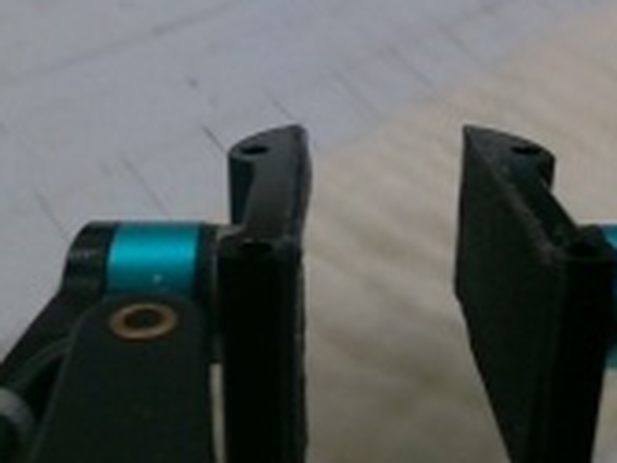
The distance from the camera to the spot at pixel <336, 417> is 13.0 cm.
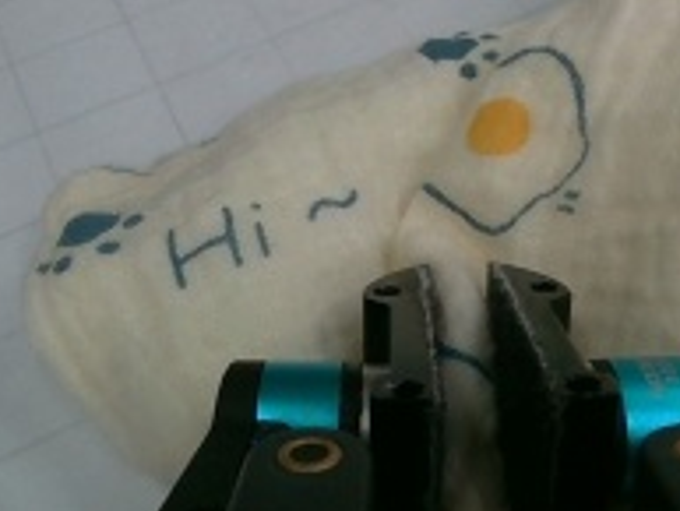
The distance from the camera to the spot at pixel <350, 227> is 11.5 cm.
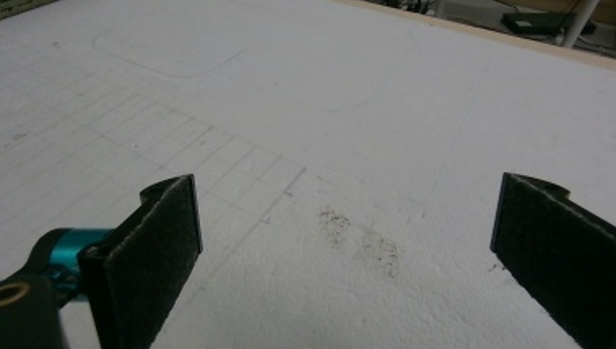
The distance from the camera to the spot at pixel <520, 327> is 15.7 cm.
